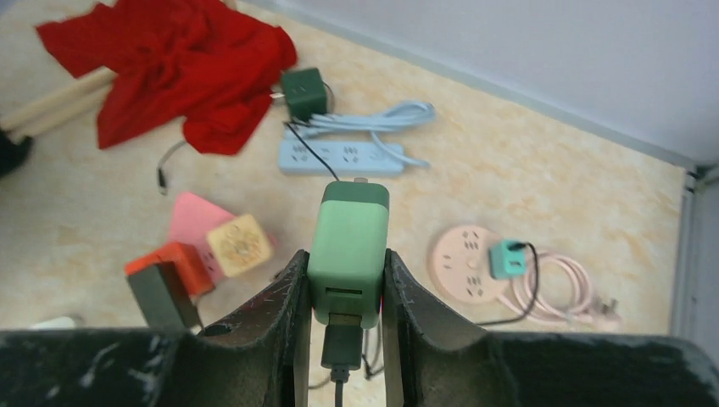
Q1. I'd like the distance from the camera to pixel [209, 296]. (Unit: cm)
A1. 46.0 centimetres

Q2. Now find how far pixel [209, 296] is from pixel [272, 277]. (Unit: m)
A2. 0.081 metres

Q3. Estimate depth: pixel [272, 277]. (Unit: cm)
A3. 46.7 centimetres

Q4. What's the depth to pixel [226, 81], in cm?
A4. 51.3 centimetres

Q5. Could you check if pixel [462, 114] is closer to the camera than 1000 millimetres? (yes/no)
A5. yes

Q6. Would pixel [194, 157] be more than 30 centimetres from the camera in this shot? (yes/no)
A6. yes

